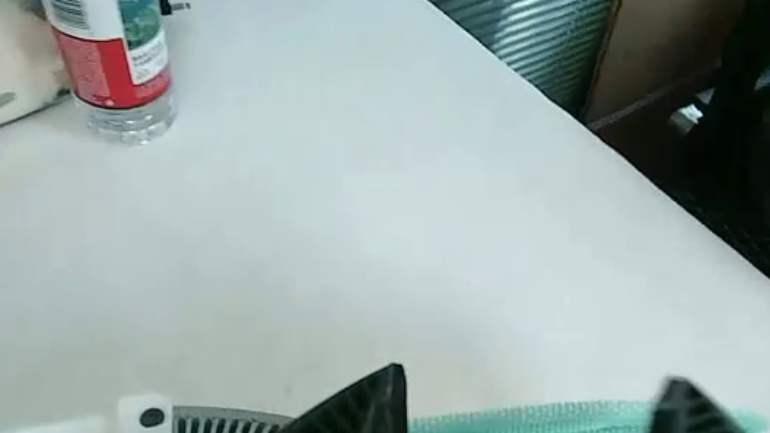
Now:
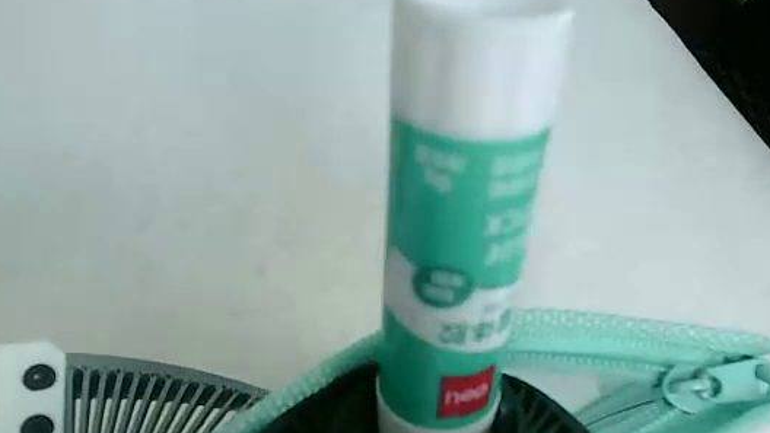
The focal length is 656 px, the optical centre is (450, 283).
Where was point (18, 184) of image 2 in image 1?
[81, 388]
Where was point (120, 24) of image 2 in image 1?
[162, 259]
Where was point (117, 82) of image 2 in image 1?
[161, 301]
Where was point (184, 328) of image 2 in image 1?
out of view
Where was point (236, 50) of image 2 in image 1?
[253, 267]
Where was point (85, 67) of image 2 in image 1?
[135, 294]
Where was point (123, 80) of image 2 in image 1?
[165, 300]
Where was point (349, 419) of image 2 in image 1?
on the gripper
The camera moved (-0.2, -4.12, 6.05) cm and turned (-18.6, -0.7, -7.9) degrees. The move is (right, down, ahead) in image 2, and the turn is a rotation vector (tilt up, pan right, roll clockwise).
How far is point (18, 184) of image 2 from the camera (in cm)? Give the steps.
Same point in image 1: (81, 388)
Lens distortion: small
With the camera's turn undone = (81, 388) rotated by (18.6, 0.7, 7.9) degrees = (90, 122)
Shift in x = 90 - 18 = 72 px
Pixels from centre = 90 - 450 = -360 px
Depth = (focal length × move right - pixels from centre × move ahead) / shift = (656 × (-0.2) - (-360) × 6.05) / 72 = (-131.2 - (-2178)) / 72 = 2046.8 / 72 = 28.4 cm
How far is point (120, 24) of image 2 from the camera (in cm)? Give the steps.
Same point in image 1: (162, 259)
Lens distortion: small
With the camera's turn undone = (162, 259) rotated by (18.6, 0.7, 7.9) degrees = (171, -7)
Shift in x = 171 - 120 = 51 px
Pixels from centre = 171 - 450 = -279 px
Depth = (focal length × move right - pixels from centre × move ahead) / shift = (656 × (-0.2) - (-279) × 6.05) / 51 = (-131.2 - (-1687.95)) / 51 = 1556.75 / 51 = 30.5 cm
